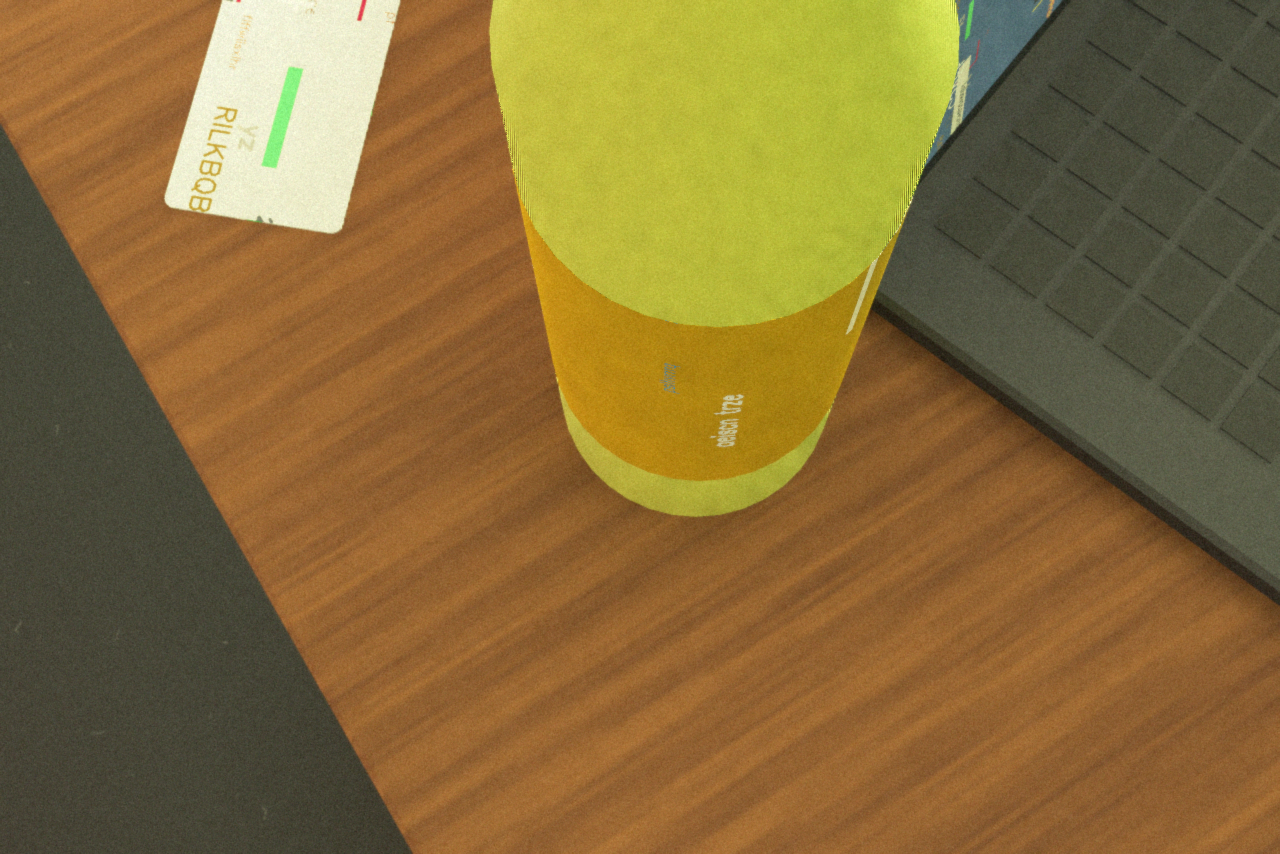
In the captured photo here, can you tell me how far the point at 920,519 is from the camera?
0.404 m

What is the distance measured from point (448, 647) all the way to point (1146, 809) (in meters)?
0.188

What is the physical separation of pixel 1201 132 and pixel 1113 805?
0.191m

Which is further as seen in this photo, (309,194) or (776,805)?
(309,194)

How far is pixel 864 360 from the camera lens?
0.417m

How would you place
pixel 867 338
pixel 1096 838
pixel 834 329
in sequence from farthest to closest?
1. pixel 867 338
2. pixel 1096 838
3. pixel 834 329

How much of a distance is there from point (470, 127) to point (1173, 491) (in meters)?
0.226

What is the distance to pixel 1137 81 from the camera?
427 millimetres

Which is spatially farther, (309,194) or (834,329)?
(309,194)

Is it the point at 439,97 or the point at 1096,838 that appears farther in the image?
the point at 439,97

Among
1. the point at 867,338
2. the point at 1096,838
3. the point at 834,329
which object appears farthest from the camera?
the point at 867,338

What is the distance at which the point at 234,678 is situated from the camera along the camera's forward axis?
124.4 cm

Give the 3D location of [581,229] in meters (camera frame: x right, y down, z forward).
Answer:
(-0.010, -0.032, 0.240)

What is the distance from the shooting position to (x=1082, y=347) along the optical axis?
1.325ft

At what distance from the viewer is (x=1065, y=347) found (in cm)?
40.4

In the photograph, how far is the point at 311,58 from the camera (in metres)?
0.446

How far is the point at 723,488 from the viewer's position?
1.233 ft

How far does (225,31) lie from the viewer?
44.9 centimetres

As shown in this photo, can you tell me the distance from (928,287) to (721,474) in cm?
9.2

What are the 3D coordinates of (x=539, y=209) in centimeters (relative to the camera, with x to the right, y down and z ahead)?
(-1.7, -3.7, 25.2)

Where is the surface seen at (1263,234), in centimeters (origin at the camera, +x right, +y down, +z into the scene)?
(17.6, -5.4, 41.3)

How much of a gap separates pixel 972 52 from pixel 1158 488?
126 mm

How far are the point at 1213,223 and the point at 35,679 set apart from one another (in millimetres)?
1106
